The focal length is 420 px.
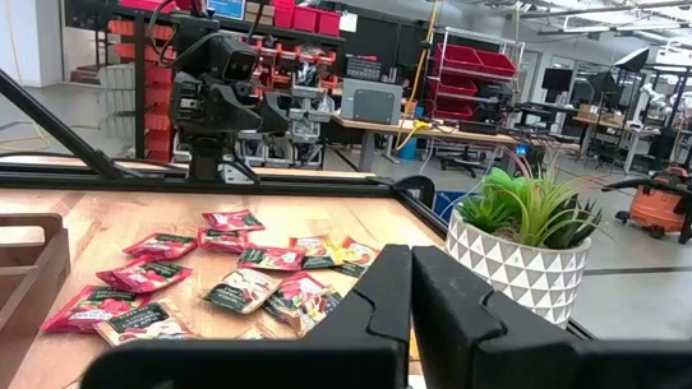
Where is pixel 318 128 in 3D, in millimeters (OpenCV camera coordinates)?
(-149, -370, 2303)

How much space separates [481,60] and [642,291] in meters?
2.51

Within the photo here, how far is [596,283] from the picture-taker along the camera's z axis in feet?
8.00

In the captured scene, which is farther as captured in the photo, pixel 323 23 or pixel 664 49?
pixel 664 49

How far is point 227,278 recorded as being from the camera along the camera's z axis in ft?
1.47

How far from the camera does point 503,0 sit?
5071 millimetres

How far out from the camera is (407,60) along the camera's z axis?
4.05 metres

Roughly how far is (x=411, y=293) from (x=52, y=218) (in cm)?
43.9

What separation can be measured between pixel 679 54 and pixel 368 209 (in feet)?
20.55

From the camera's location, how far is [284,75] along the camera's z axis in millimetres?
2272

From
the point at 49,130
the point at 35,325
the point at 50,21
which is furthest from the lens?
the point at 50,21

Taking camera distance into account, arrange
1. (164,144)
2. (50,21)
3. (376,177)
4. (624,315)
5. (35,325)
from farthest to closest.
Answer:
(50,21)
(164,144)
(624,315)
(376,177)
(35,325)

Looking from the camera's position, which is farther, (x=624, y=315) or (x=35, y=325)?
(x=624, y=315)

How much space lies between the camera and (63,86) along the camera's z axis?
4.77 metres

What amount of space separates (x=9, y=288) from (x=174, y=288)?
0.14 meters

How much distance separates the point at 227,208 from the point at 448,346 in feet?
2.08

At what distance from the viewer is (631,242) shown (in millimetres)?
3165

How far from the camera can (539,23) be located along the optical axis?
5083 mm

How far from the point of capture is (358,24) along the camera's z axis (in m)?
4.00

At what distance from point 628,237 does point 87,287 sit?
387.6 centimetres

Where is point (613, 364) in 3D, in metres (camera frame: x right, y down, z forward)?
(0.023, 0.015, 0.034)

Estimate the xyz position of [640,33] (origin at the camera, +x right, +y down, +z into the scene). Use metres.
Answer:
(3.834, -2.094, 5.066)

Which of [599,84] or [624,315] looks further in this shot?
[599,84]
